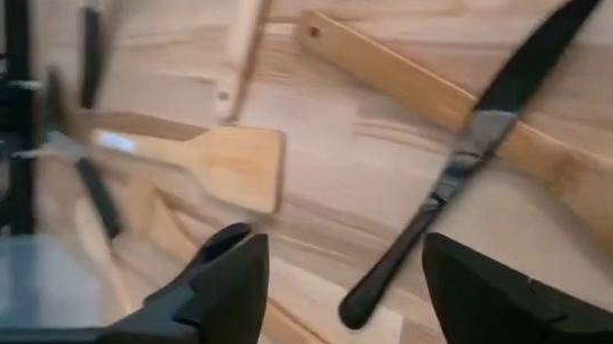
How far do the fingertips need to slide left or right to match up with the dark handle at (x=357, y=307)?
-> Right by 1.6 centimeters
What lateral and vertical jog brings the TCP onto the line toward the long black utensil at (x=495, y=115)?
A) left by 7.9 centimeters and up by 2.3 centimeters
B) right by 7.9 centimeters and up by 2.3 centimeters
C) right by 7.9 centimeters and down by 2.3 centimeters
D) left by 7.9 centimeters and down by 2.3 centimeters
-> B
What is the current distance between the fingertips and the wooden utensil at (x=612, y=190)?
A) 71.6 centimeters
B) 22.8 centimeters
C) 40.4 centimeters
D) 12.9 centimeters
-> D
Estimate depth: the dark handle at (x=357, y=307).
A) 50.6 centimeters
B) 12.0 centimeters
C) 103.6 centimeters
D) 24.7 centimeters
-> D
How far must the jaws travel forward to reach the level of the long black utensil at (x=495, y=115)?
A) 3.0 centimeters
B) 8.9 centimeters
C) 15.3 centimeters
D) 5.2 centimeters
-> B
